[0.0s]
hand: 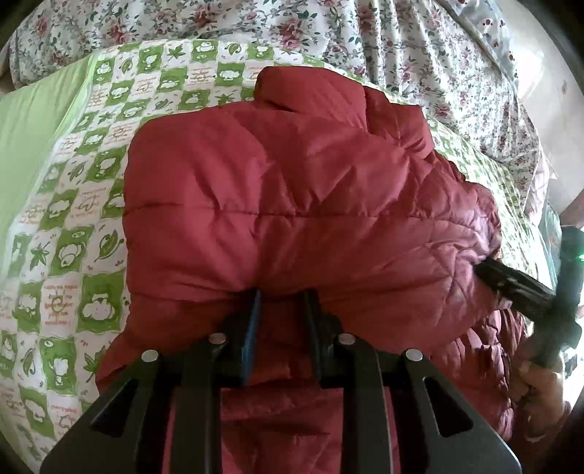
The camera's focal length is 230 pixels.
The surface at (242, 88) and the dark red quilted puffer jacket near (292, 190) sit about 236 mm from each other.
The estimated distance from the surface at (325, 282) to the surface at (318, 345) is 42 mm.
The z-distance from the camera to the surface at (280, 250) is 109 mm.
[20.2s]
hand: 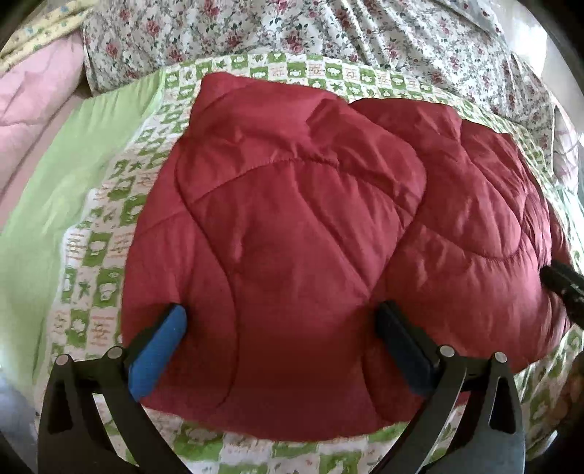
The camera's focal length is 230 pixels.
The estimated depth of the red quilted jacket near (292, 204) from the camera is 117 mm.
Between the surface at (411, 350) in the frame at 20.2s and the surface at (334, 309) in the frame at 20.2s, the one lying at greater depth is the surface at (334, 309) in the frame at 20.2s.
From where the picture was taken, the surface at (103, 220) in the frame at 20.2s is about 218 mm away.
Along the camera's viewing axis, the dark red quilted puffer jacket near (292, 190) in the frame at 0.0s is 111 mm out.
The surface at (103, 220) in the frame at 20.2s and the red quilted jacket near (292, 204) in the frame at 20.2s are 251 mm apart.
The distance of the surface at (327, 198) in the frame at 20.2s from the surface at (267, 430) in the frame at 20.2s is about 125 mm.
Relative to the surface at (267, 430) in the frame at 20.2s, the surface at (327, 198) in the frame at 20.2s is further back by 44 mm.
